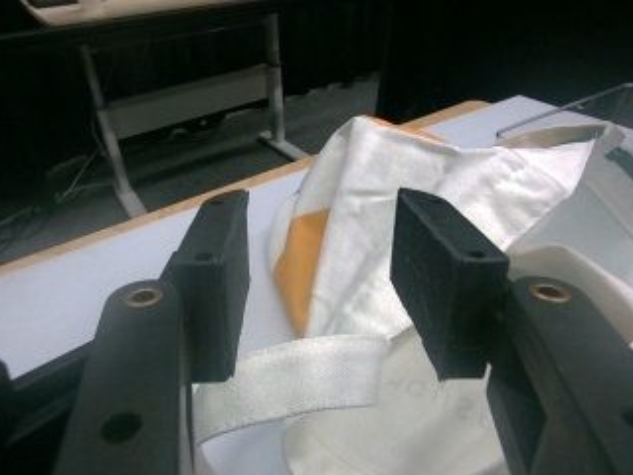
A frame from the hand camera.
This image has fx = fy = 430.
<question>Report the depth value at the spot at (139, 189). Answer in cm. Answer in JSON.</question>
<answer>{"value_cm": 179.4}</answer>
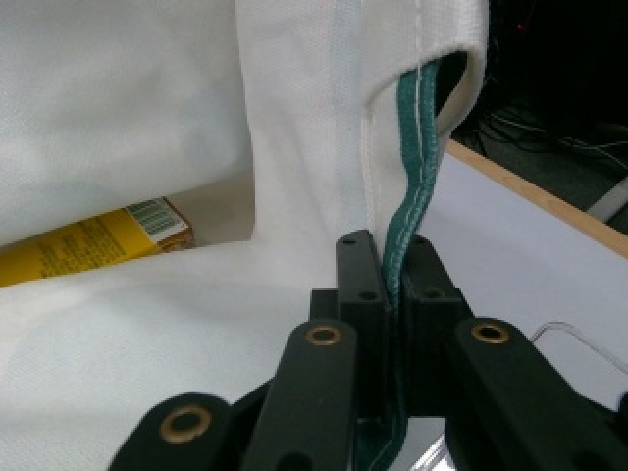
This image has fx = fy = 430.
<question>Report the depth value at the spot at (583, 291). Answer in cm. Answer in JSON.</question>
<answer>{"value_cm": 28.7}</answer>
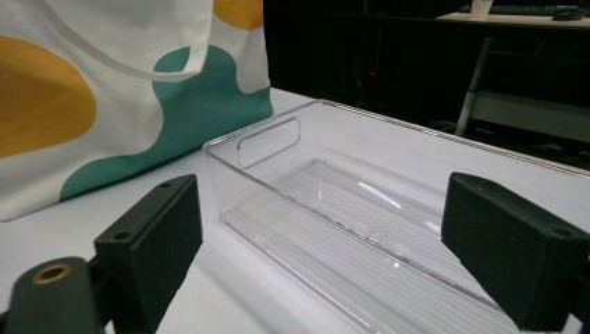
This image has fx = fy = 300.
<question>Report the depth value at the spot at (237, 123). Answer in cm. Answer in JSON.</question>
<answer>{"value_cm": 43.8}</answer>
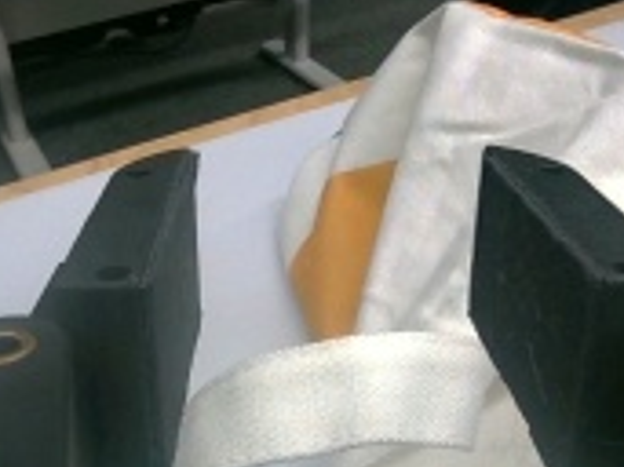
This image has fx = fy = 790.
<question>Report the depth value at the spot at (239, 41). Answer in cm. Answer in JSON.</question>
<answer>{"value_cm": 231.3}</answer>
